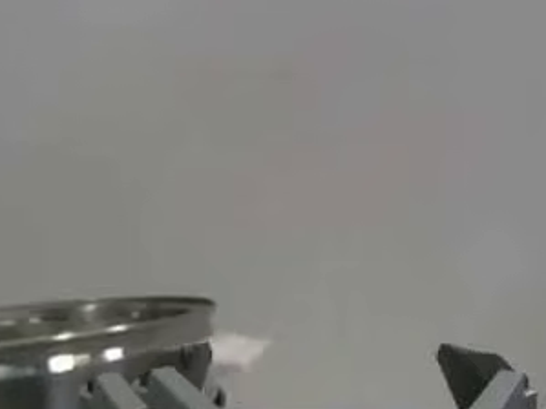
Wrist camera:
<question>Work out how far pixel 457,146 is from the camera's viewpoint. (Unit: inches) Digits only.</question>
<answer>24.8</answer>
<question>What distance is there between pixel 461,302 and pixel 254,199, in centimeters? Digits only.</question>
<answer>24.5</answer>
